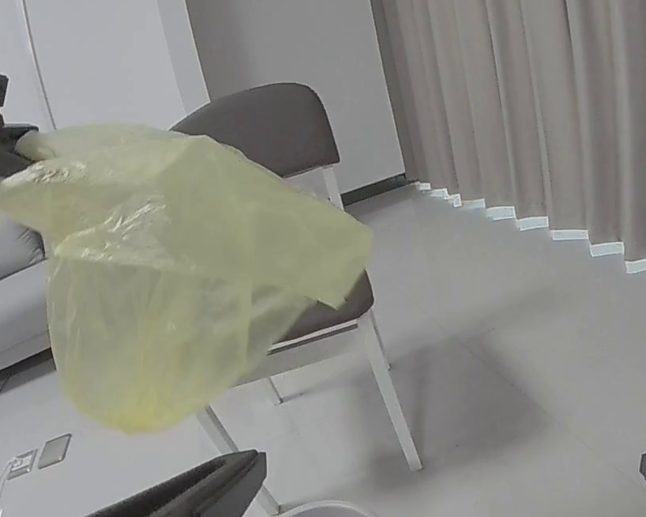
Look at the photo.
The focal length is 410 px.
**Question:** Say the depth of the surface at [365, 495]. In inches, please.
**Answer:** About 31.8 inches from the camera.

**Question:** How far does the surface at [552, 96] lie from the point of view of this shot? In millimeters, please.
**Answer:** Depth: 1287 millimeters.

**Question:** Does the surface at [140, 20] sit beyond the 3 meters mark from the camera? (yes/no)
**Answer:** No

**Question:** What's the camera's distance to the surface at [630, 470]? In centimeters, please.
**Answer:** Maybe 58.1 centimeters.

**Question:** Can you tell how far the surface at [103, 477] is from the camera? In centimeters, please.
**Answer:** The surface at [103, 477] sits about 112.3 centimeters away.

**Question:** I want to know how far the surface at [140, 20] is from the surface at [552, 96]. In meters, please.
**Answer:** It's about 1.743 meters.

